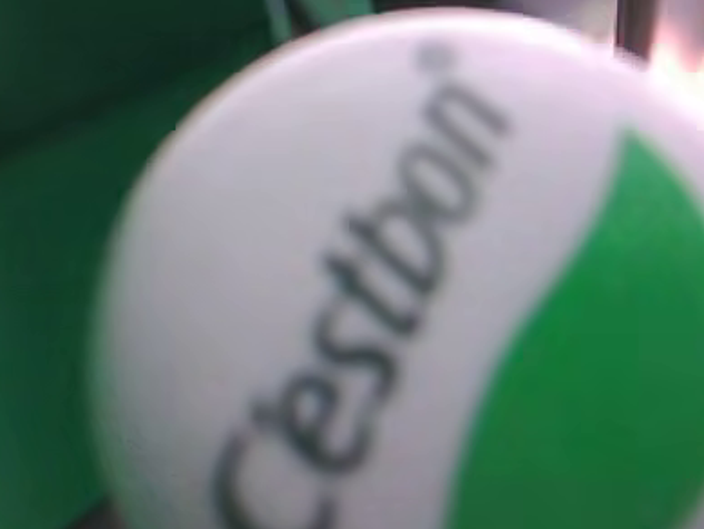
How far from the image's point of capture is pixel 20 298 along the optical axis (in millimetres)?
571

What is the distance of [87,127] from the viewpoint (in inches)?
26.18

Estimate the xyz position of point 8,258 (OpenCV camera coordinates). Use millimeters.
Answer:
(-221, -5, 594)

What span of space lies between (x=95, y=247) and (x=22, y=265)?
4.5 centimetres

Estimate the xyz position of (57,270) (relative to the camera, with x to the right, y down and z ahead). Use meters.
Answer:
(-0.186, 0.003, 0.582)

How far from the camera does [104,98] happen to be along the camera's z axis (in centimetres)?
65.6

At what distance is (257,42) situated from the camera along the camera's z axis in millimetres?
692

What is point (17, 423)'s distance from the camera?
1.687 ft

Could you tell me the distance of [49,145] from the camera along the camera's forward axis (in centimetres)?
65.9

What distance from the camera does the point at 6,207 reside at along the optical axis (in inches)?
24.58

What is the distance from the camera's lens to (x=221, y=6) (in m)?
0.655

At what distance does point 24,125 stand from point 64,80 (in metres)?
0.043

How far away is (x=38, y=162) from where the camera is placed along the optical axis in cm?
65.0

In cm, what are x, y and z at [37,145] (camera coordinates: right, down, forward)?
(-22.6, -8.6, 65.5)
